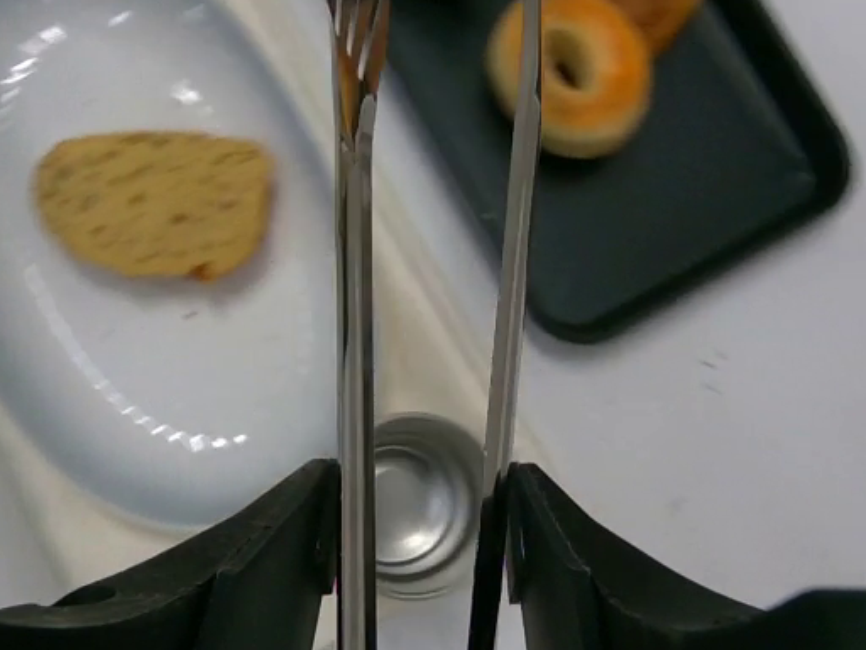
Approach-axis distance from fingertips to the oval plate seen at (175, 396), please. Still 13.3 centimetres.
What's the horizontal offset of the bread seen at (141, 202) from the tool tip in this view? About 14.8 centimetres to the left, I think.
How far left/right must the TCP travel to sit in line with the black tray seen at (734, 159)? Something like 18.6 centimetres to the right.
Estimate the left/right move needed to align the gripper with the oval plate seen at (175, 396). Around 13.4 centimetres to the left.
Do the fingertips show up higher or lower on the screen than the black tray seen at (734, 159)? In the photo, the fingertips appear lower than the black tray seen at (734, 159).
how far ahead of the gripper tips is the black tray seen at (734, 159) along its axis That'd be 30.2 centimetres.
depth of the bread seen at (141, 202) It's about 32.8 centimetres away.
